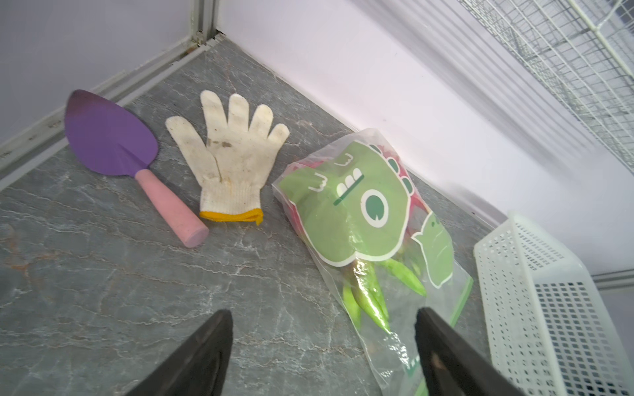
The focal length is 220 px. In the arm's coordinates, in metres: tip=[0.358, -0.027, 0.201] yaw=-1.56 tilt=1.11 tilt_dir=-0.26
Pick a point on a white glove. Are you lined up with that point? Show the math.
White glove: at (233, 161)
Where the gripper would land if lowered straight down: (234, 338)
Gap right in the image ≈ -0.043 m
Gap up in the image ≈ 0.198 m
Image right, in the arm's axes = (cos(yaw), sin(yaw)) = (cos(-1.56), sin(-1.56)) = (0.011, -1.000)
Image up, in the arm's axes = (-sin(yaw), cos(yaw)) = (1.000, 0.011)
Move = gap right × image right + gap up × image up = -0.043 × (0.011, -1.000) + 0.198 × (1.000, 0.011) = (0.198, 0.045) m
New position = tip + move = (0.358, -0.027) + (0.198, 0.045) = (0.556, 0.018) m
Distance to move = √(0.198² + 0.045²) = 0.203 m
Lined up (within 0.02 m)? 0.203 ≥ 0.02, so no
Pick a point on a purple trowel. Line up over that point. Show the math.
Purple trowel: at (109, 137)
Where the gripper would land if lowered straight down: (234, 338)
Gap right in the image ≈ -0.175 m
Gap up in the image ≈ 0.180 m
Image right, in the arm's axes = (cos(yaw), sin(yaw)) = (cos(-1.56), sin(-1.56)) = (0.011, -1.000)
Image up, in the arm's axes = (-sin(yaw), cos(yaw)) = (1.000, 0.011)
Move = gap right × image right + gap up × image up = -0.175 × (0.011, -1.000) + 0.180 × (1.000, 0.011) = (0.178, 0.177) m
New position = tip + move = (0.358, -0.027) + (0.178, 0.177) = (0.536, 0.150) m
Distance to move = √(0.178² + 0.177²) = 0.251 m
Lined up before moving (within 0.02 m)? 0.251 ≥ 0.02, so no
